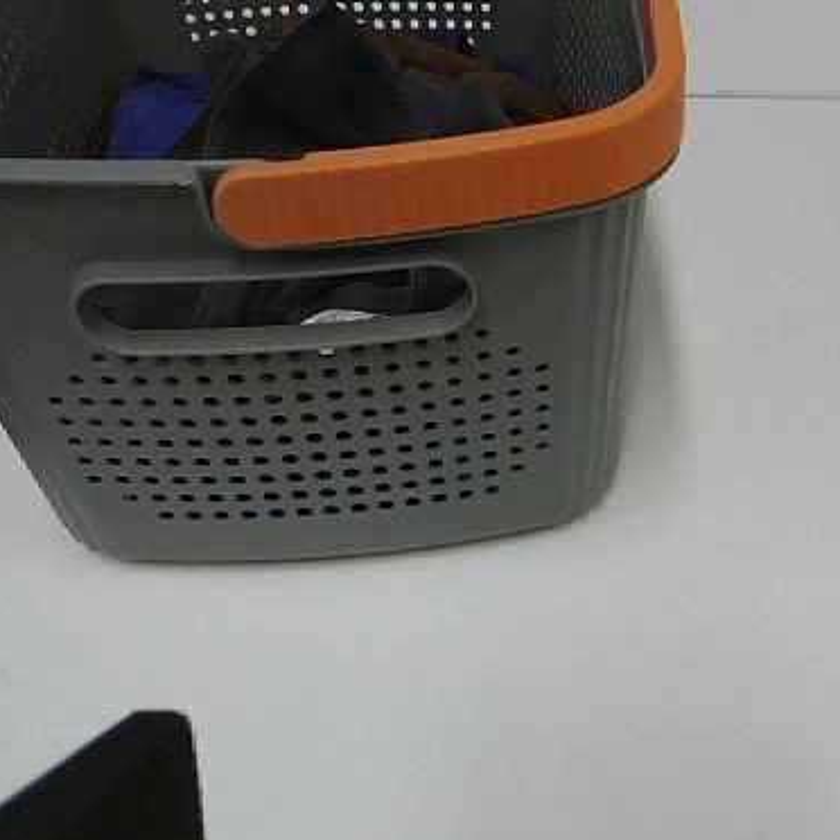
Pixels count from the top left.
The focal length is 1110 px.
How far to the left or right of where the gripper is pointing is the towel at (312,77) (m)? left: 0.107 metres
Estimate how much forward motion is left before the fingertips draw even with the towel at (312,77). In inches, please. 17.0 inches
